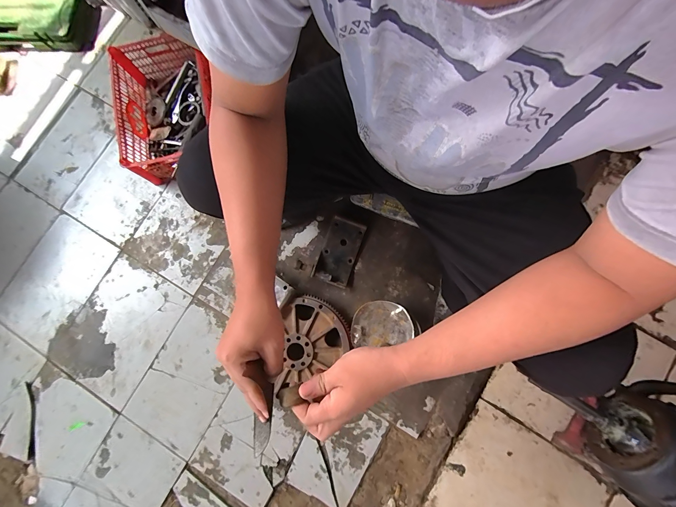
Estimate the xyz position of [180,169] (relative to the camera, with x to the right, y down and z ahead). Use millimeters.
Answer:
(-240, -128, 440)

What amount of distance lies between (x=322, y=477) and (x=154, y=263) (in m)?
0.786

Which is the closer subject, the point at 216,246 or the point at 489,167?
the point at 489,167

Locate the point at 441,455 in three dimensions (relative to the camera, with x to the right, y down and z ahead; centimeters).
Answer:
(27.6, 53.9, 76.8)

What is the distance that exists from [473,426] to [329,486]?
1.373ft

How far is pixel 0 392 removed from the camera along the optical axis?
2.704ft

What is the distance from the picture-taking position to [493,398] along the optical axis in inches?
31.28

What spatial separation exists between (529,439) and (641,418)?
1.090 feet

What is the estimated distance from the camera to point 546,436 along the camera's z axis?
76.6cm

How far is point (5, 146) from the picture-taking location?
3.024 feet

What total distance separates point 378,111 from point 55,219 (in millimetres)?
1088

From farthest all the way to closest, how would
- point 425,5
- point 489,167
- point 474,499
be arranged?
point 474,499, point 489,167, point 425,5

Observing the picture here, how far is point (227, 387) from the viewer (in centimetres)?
82.7

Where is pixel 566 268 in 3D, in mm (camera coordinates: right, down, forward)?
(238, 15, 300)

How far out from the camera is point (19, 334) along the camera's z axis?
2.781 ft

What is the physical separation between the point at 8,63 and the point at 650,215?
149.1 cm

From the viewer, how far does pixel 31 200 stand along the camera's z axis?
2.931 ft

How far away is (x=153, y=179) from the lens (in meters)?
0.885

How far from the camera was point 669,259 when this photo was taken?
21.7cm

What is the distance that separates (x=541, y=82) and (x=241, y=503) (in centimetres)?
105.4

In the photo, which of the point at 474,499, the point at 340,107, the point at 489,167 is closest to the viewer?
the point at 489,167

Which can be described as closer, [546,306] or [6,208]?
[546,306]

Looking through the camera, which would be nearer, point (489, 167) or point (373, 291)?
point (489, 167)
